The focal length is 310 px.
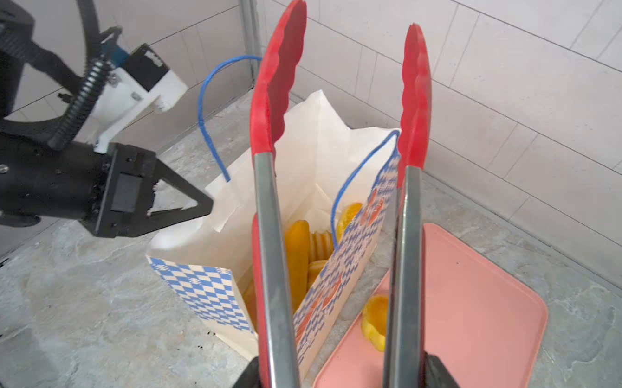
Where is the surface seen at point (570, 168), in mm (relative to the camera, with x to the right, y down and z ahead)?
(460, -41, 507)

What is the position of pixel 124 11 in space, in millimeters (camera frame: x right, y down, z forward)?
(-326, -302, 596)

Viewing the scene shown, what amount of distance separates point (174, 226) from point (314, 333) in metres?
0.20

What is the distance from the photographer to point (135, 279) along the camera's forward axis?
1.862ft

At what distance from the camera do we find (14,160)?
22.2 centimetres

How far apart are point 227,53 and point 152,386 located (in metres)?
0.67

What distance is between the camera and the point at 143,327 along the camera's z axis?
52.4 cm

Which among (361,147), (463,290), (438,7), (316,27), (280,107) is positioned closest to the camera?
(280,107)

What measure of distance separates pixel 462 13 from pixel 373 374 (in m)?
0.55

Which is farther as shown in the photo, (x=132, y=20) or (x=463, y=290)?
(x=132, y=20)

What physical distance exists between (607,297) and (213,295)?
705 mm

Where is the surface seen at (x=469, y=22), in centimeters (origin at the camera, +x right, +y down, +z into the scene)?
(25.6, -25.8, 48.3)

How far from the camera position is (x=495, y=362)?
0.48m

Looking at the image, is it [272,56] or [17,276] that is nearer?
[272,56]

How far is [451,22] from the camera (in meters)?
0.50

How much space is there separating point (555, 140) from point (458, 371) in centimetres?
39.8

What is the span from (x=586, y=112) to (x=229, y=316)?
580 millimetres

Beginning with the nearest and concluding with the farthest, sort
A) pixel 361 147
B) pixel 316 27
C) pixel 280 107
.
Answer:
pixel 280 107, pixel 361 147, pixel 316 27

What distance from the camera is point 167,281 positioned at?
33.4 centimetres

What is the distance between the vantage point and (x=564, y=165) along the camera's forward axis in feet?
1.68

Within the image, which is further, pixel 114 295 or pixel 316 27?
pixel 316 27

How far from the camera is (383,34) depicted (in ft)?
1.95

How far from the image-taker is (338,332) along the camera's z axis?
51.2 centimetres
